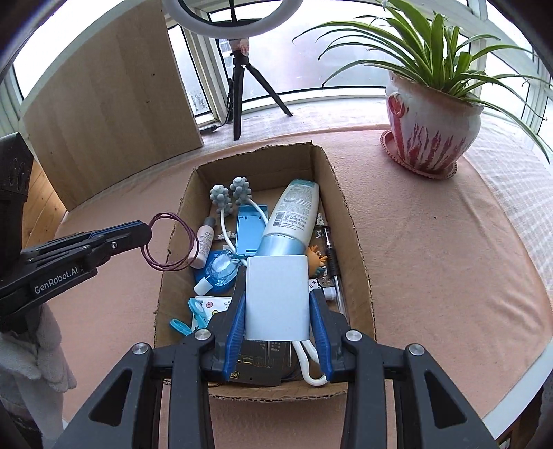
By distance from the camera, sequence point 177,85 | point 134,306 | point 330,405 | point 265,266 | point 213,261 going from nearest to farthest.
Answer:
point 265,266 → point 330,405 → point 213,261 → point 134,306 → point 177,85

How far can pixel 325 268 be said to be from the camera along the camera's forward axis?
0.21 metres

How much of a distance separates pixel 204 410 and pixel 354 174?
1.049ft

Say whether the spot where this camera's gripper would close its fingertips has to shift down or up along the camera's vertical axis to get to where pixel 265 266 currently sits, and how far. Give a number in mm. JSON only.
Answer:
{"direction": "up", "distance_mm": 23}

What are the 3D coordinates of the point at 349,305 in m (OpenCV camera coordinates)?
(0.065, 0.059, 0.176)

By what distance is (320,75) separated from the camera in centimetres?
44.1

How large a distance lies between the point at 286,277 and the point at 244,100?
1.846 ft

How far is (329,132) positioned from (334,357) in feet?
1.31

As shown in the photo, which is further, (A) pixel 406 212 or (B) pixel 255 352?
(A) pixel 406 212

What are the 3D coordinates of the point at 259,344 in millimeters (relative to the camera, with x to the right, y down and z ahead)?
(-15, 84, 157)

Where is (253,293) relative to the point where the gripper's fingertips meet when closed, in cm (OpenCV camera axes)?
(-1.2, -1.1, -3.1)

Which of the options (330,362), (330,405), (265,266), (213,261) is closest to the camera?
(330,362)

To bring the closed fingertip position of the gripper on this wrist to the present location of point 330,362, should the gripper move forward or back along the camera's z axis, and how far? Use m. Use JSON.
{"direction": "back", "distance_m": 0.065}

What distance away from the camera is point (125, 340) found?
20.6 centimetres

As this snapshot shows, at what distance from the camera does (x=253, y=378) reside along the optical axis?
147 millimetres

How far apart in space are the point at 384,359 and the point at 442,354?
0.17m

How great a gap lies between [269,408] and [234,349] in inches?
5.50

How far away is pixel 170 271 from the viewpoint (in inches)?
7.21

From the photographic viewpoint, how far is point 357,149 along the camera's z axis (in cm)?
32.6

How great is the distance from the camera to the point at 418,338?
0.16 m

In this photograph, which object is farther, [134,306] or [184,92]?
[184,92]

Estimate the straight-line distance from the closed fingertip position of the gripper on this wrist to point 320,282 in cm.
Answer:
8.3

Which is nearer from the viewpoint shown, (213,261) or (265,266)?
(265,266)

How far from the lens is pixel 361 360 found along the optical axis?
60 millimetres

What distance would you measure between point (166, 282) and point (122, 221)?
0.27 meters

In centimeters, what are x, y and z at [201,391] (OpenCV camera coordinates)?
(-2.2, 4.4, 4.8)

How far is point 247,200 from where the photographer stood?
25.9cm
